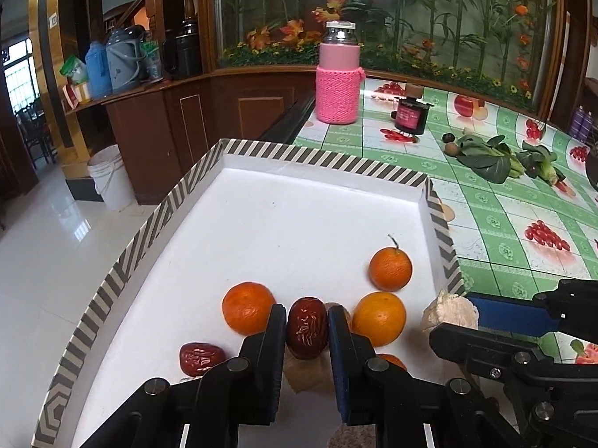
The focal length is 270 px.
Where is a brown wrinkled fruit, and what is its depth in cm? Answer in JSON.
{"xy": [307, 324], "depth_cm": 11.4}
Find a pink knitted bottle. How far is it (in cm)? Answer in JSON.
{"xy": [339, 72], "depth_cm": 36.9}
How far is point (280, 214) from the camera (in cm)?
24.3
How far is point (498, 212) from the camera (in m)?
0.28
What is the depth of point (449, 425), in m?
0.06
